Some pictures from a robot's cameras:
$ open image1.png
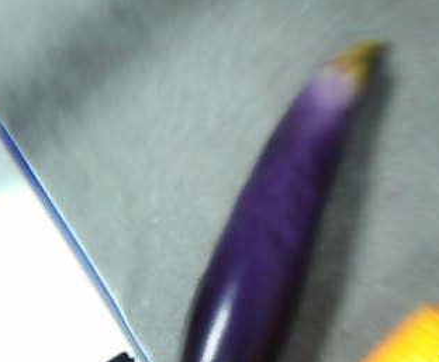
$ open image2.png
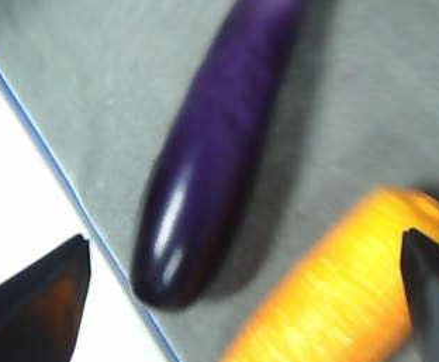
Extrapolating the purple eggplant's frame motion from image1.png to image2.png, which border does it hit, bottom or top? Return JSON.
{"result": "top"}
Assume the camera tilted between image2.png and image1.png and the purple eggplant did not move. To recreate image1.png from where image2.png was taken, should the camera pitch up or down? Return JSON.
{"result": "up"}
